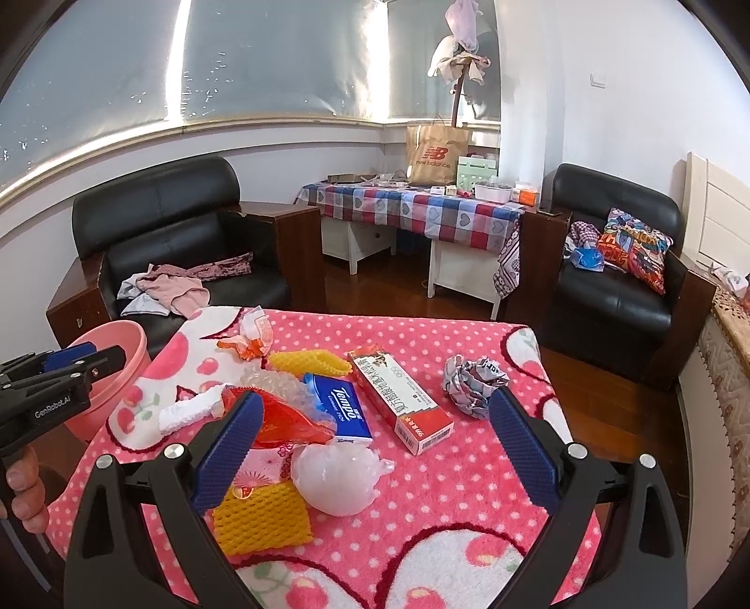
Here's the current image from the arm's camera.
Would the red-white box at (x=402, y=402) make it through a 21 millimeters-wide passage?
no
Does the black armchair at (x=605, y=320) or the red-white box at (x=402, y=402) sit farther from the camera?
The black armchair is further.
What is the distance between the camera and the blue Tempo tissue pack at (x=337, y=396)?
The camera is 0.259 meters from the blue Tempo tissue pack at (x=337, y=396).
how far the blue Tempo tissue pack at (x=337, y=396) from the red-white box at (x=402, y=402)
They're about 0.062 meters apart.
